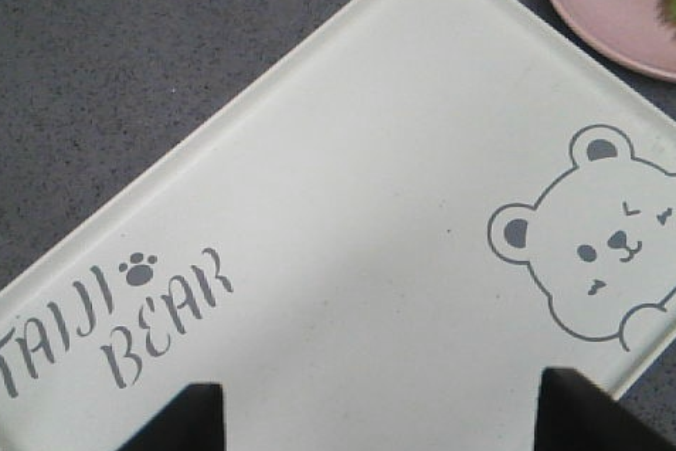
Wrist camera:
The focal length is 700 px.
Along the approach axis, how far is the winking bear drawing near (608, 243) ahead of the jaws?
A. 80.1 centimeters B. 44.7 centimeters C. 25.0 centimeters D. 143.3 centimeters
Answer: C.
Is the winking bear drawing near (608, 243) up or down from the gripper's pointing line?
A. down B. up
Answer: A.
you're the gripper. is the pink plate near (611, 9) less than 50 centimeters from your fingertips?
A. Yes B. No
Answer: A.
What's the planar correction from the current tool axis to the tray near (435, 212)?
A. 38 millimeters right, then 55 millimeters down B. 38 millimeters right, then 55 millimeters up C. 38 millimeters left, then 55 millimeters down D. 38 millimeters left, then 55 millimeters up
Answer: A.
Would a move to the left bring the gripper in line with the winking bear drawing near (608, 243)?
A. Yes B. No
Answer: B.
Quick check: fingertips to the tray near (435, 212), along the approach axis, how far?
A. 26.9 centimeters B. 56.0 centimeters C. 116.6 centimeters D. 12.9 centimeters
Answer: A.
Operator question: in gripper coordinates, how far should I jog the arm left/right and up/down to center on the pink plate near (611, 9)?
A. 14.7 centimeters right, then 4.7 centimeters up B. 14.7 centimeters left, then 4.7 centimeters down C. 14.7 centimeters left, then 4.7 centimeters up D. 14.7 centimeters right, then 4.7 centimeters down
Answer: A.
